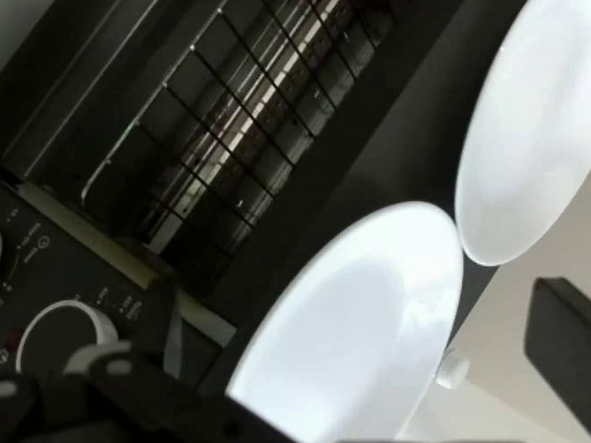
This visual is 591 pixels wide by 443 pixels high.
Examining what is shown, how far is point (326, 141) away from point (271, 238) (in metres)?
0.046

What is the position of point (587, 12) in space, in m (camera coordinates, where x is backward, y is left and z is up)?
(-0.341, -0.145, 0.105)

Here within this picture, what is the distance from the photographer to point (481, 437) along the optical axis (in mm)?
761

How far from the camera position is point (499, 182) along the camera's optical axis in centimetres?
35.1

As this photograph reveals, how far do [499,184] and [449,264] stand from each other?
61 mm

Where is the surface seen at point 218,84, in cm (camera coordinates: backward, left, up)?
(-35.0, 4.2, 7.5)

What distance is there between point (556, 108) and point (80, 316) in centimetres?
27.7

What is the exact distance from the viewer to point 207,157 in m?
0.364

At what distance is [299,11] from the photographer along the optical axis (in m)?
0.386

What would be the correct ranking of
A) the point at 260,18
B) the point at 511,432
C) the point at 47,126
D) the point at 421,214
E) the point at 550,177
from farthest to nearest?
1. the point at 511,432
2. the point at 550,177
3. the point at 260,18
4. the point at 47,126
5. the point at 421,214

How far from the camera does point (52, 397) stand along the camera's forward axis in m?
0.110

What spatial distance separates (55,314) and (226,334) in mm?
70

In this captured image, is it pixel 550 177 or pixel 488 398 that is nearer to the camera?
pixel 550 177

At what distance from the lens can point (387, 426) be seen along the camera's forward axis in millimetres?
348

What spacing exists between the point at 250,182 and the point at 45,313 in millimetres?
174

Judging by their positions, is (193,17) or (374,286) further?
(193,17)

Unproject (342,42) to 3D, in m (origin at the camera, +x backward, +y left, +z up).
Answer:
(-0.427, -0.030, 0.116)

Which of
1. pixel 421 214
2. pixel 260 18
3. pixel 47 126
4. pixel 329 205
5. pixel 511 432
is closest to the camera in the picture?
pixel 329 205

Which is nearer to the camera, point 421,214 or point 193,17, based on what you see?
point 421,214

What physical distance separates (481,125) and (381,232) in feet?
0.223

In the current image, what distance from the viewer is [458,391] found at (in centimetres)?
79.7

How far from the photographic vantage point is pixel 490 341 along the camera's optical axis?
101.4 cm

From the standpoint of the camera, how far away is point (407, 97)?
0.265 m
